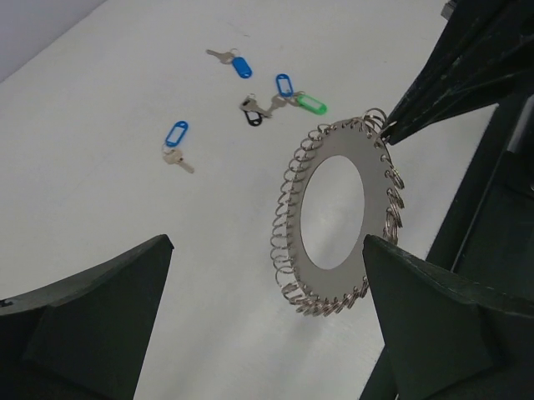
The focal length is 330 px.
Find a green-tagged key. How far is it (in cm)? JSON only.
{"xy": [312, 104], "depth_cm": 50.1}
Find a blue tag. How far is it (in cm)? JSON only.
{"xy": [175, 137], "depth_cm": 48.3}
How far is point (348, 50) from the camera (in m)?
0.55
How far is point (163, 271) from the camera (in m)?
0.14
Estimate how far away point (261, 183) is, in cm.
45.0
